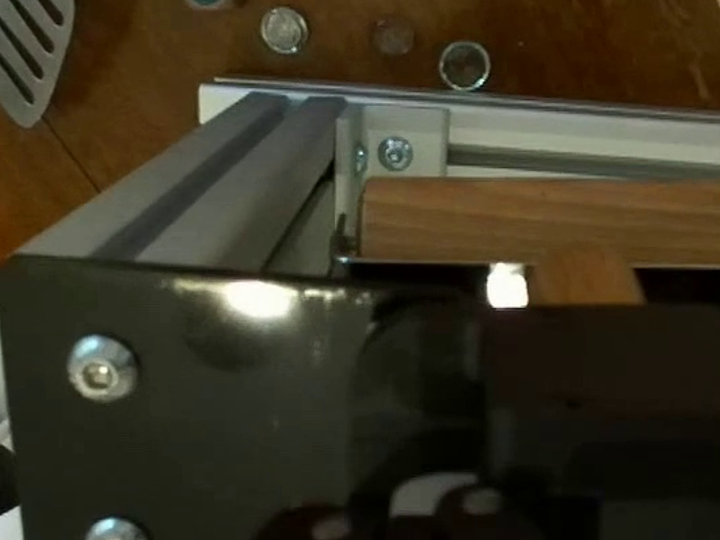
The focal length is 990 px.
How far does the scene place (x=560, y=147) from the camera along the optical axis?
0.40 meters

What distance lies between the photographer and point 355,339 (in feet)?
0.62

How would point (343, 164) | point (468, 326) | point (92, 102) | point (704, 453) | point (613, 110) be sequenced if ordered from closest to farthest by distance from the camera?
point (704, 453), point (468, 326), point (343, 164), point (613, 110), point (92, 102)

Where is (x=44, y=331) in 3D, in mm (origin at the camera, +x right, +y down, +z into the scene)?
(-59, 12, 195)

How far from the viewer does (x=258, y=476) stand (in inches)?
7.85

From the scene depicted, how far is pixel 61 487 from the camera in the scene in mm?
204

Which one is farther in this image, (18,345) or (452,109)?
(452,109)

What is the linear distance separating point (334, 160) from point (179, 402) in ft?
0.61

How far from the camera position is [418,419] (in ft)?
0.60

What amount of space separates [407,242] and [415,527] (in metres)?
0.10

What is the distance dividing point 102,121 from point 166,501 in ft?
0.94

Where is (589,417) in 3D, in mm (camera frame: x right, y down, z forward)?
(31, 20, 129)

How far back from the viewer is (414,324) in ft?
0.59

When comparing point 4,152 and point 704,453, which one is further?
point 4,152

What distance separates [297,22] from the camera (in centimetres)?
43.1

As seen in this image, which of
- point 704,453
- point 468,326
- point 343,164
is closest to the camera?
point 704,453

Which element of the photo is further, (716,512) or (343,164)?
(343,164)

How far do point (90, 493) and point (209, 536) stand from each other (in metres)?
0.03

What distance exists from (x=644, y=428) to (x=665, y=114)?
12.03 inches

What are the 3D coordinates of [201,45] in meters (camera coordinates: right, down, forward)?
(-0.066, -0.095, 0.443)

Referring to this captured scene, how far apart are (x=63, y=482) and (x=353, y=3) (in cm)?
28.0

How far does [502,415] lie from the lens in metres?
0.13

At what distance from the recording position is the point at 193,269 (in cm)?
19.2
